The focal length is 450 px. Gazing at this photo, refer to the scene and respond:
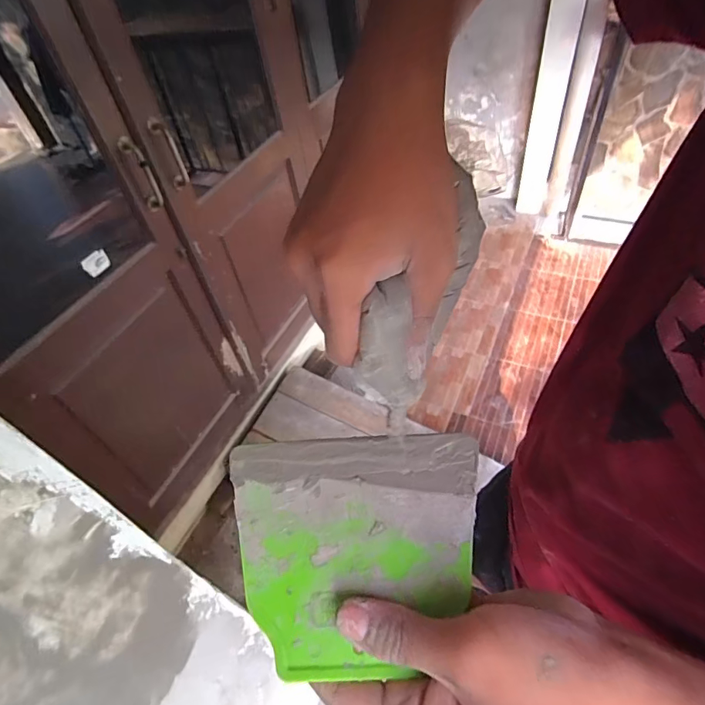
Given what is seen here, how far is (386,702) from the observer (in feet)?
0.594

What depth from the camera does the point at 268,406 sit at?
1.892 metres

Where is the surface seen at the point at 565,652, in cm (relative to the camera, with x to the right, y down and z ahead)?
(7.8, 11.0, 16.3)

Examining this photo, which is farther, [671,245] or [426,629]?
[671,245]

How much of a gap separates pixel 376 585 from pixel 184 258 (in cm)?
136.1

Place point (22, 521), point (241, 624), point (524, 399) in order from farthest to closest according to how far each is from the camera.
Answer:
point (524, 399) > point (241, 624) > point (22, 521)

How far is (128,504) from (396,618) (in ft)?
4.966

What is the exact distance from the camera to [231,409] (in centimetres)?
179.7

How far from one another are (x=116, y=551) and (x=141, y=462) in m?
1.309

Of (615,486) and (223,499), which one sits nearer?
(615,486)

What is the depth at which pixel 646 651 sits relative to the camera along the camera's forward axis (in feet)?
0.605

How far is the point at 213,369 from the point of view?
1693 mm

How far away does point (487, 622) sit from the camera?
0.172 meters

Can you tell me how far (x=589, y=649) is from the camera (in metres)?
0.166

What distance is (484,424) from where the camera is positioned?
2127 mm

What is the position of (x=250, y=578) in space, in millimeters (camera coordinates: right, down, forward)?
(-48, 107, 211)

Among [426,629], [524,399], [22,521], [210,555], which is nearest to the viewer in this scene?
[426,629]

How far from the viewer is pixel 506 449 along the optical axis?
2022mm

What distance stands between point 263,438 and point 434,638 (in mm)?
1684

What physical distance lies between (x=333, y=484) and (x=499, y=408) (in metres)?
2.086

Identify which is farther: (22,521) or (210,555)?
(210,555)

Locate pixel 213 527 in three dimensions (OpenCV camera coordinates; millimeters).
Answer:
(-518, 650, 1660)

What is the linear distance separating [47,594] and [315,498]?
20.4 centimetres
